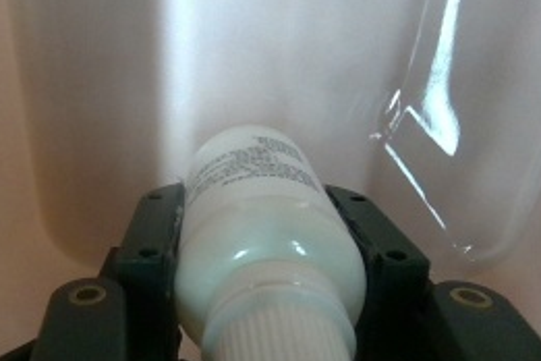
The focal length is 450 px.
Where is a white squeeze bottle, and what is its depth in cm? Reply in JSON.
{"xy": [270, 287], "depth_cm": 6.7}
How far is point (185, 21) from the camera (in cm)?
10.9
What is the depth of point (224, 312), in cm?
6.7
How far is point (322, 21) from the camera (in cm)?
10.8
